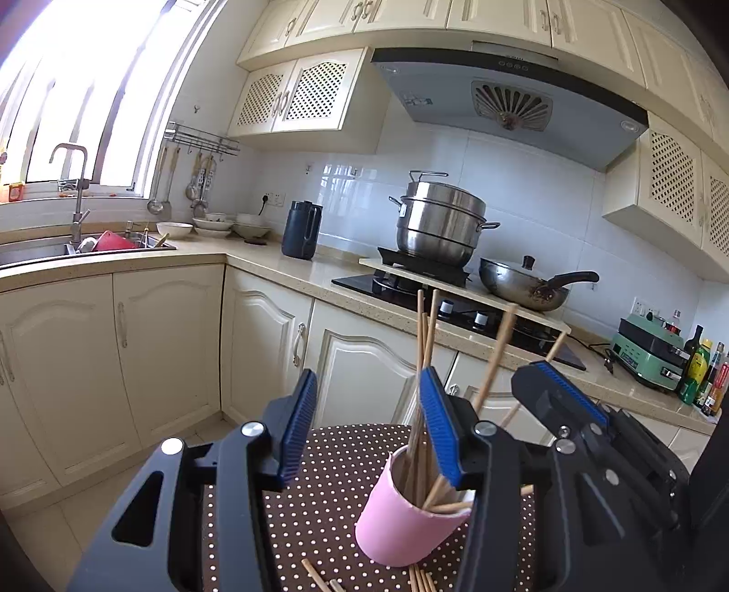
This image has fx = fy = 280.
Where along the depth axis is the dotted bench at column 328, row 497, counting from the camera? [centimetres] 24.6 centimetres.
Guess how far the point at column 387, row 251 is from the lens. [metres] 0.805 metres.
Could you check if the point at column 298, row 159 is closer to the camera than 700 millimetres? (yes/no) No.
